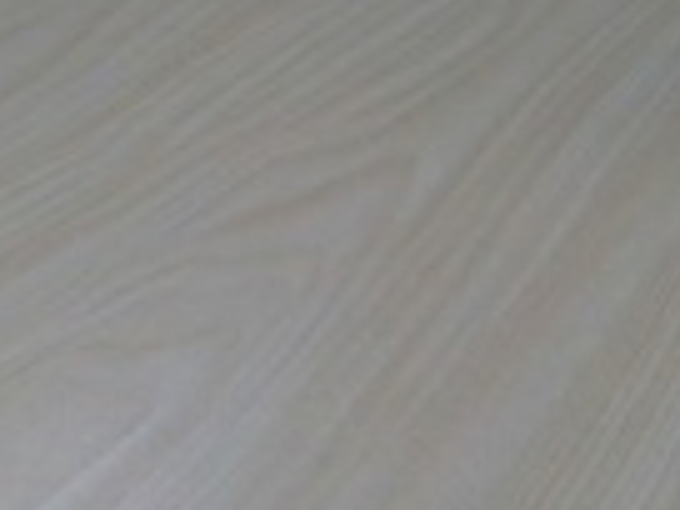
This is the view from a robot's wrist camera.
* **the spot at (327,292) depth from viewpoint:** 25.5 cm
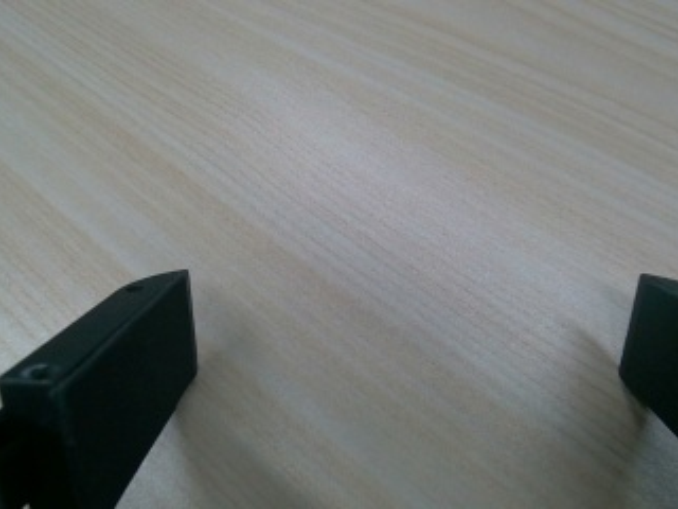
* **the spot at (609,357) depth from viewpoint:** 9.7 cm
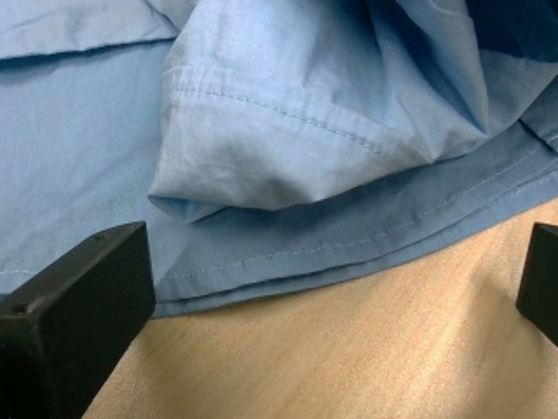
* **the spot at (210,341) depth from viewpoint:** 9.2 cm
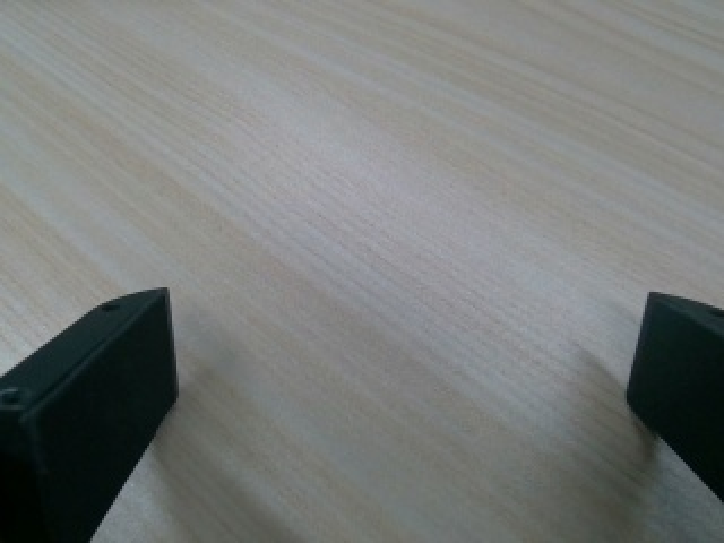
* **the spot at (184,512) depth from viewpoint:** 9.0 cm
